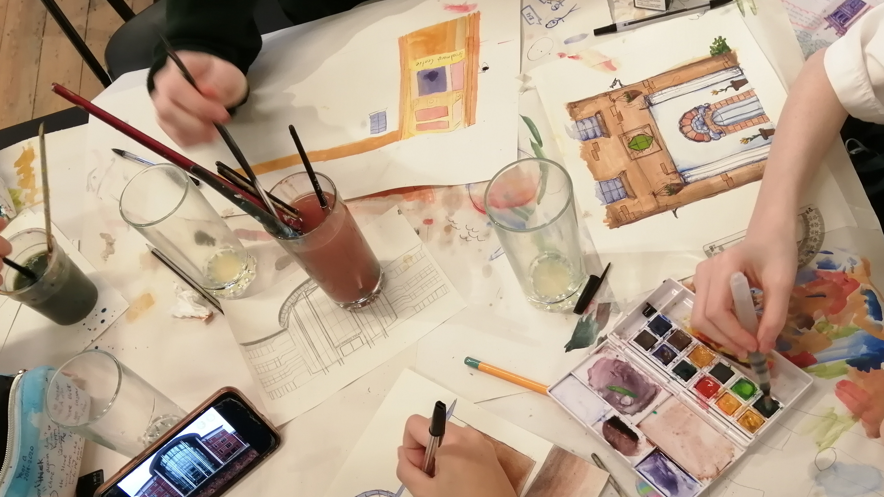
<question>Estimate the distance from the camera to the small handheld palette seen at (674, 397). Roughly is fine. Use a full sentence.</question>
<answer>The small handheld palette seen at (674, 397) lies at roughly 0.62 m from the camera.</answer>
<question>How far does the camera sit from the smartphone seen at (188, 468)? Roughly is fine. Use a full sentence.</question>
<answer>The image puts the smartphone seen at (188, 468) at a depth of 0.67 m.</answer>
<question>What is the distance between the camera and the paintbrush seen at (185, 165)? Roughly is fine. Use a full sentence.</question>
<answer>The paintbrush seen at (185, 165) appears at a camera distance of 0.57 m.</answer>
<question>depth check: pixel (224, 16) vs pixel (557, 408), which is farther
Use a full sentence.</question>
<answer>Seen from the camera, of pixel (224, 16) and pixel (557, 408) the further one is pixel (224, 16).</answer>
<question>What is the distance between the camera and pixel (501, 426)? Roughly is fine. Use a full sentence.</question>
<answer>Seen from the camera, pixel (501, 426) lies at a depth of 0.65 m.</answer>
<question>what's the real distance pixel (501, 426) to the paintbrush seen at (185, 165)
Roughly is fine. Use a full sentence.</question>
<answer>The actual distance between pixel (501, 426) and the paintbrush seen at (185, 165) is close to 0.32 m.</answer>
<question>What distance separates pixel (654, 46) from the camera? Roughly is fine. Use a full sentence.</question>
<answer>Seen from the camera, pixel (654, 46) lies at a depth of 0.76 m.</answer>
<question>How far does the smartphone seen at (188, 468) sit from pixel (557, 408)? Roughly is fine. Use a full sentence.</question>
<answer>Pixel (557, 408) and the smartphone seen at (188, 468) sit about 0.32 m from each other.</answer>
